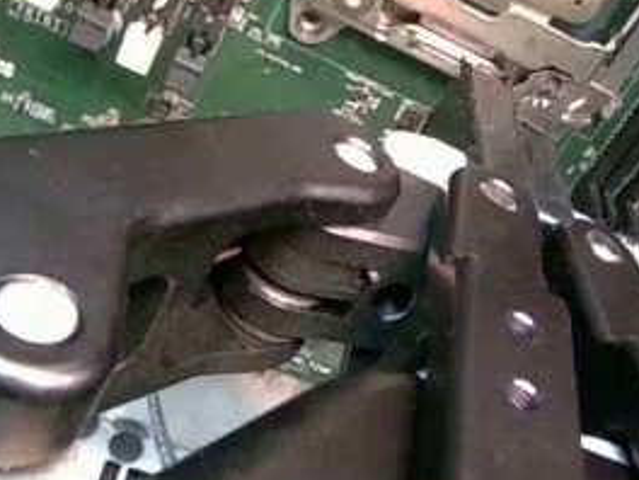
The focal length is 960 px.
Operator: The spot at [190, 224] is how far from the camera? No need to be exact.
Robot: 9 centimetres
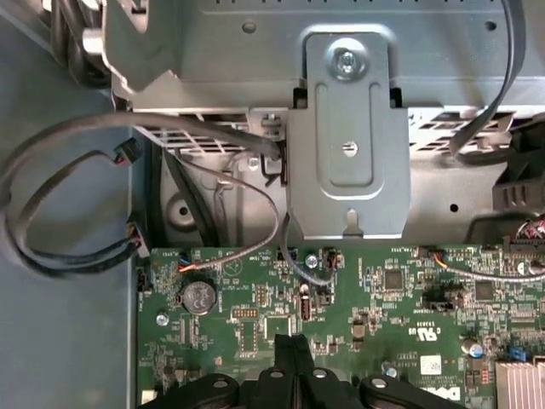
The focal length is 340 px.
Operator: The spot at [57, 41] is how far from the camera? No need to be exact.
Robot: 13 centimetres
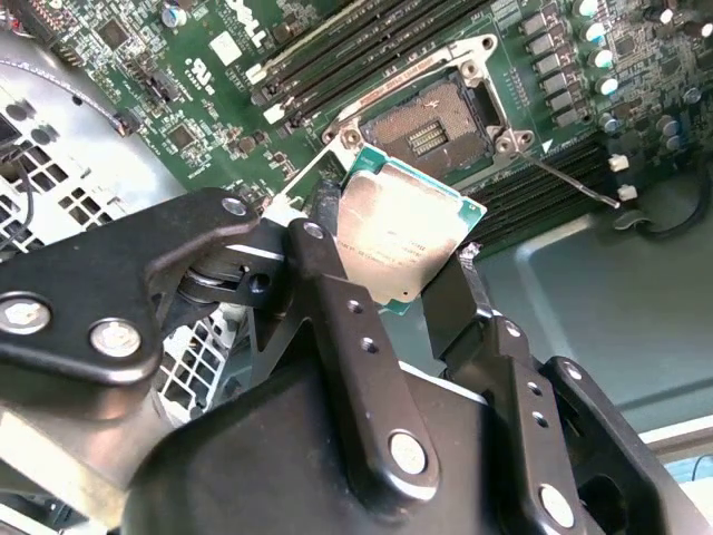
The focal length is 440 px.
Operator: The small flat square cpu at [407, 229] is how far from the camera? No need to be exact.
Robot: 14 centimetres
